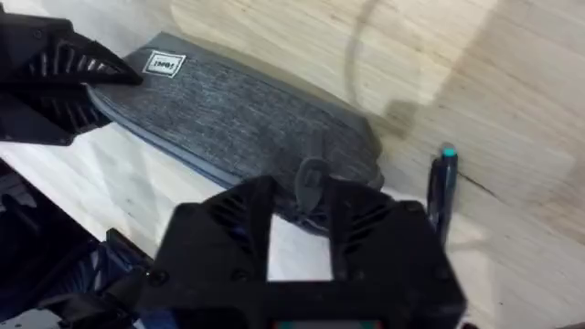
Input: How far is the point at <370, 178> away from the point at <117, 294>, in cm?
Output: Approximately 41.5 cm.
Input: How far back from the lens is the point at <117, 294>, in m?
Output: I'd estimate 0.457 m.
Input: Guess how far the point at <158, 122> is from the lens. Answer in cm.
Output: It's 22.4 cm away.
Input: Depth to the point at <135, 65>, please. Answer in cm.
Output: Estimated at 27.2 cm.
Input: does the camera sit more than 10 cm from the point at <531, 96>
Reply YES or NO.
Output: YES
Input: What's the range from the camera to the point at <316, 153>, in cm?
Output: About 21.8 cm.
